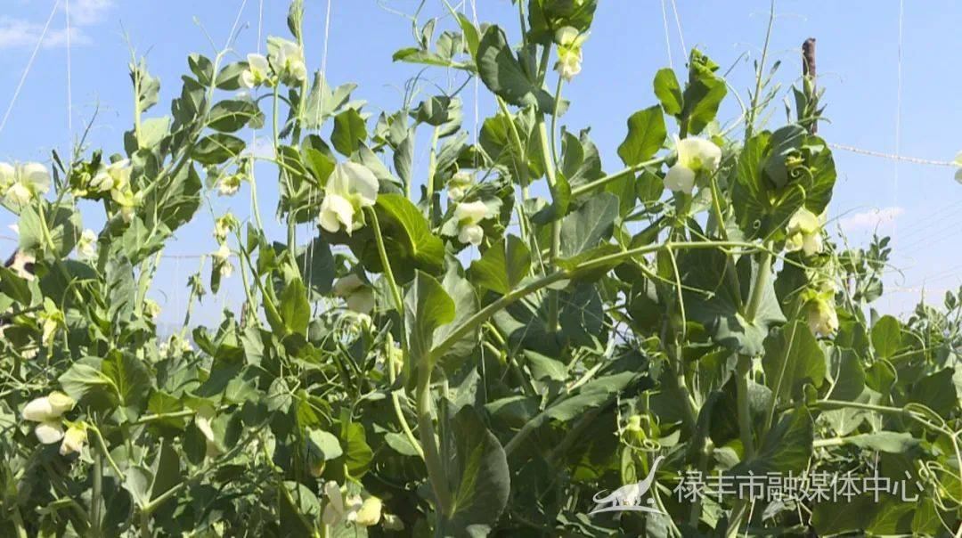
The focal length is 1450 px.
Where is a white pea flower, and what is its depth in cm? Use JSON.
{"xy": [347, 198], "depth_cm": 65.2}
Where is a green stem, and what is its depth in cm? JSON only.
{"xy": [566, 275], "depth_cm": 62.6}
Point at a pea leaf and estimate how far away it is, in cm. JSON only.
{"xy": [425, 315], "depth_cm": 64.7}
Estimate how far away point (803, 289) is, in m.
0.729
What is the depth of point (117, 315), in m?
0.889
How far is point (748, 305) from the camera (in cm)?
70.5
